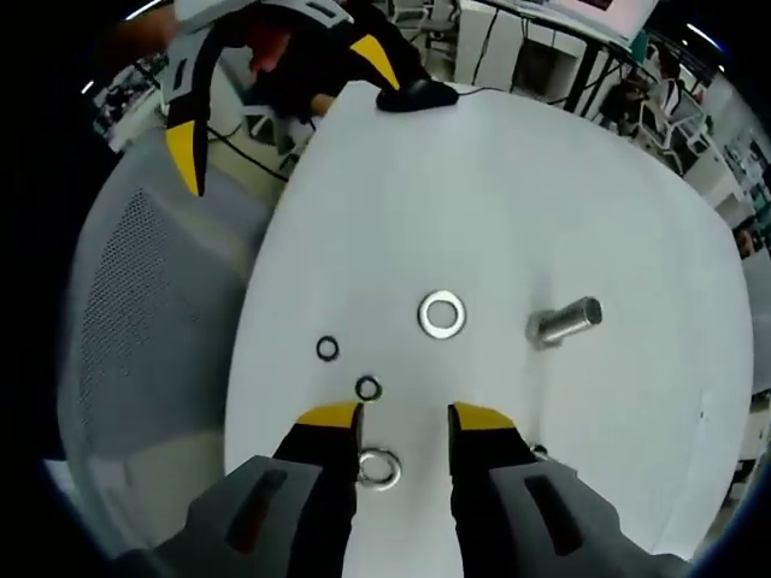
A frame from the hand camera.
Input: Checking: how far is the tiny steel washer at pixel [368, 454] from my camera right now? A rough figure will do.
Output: About 15 centimeters.
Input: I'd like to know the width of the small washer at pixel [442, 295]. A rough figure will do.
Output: About 3 centimeters.
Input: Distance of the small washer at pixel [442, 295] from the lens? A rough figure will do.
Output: About 18 centimeters.
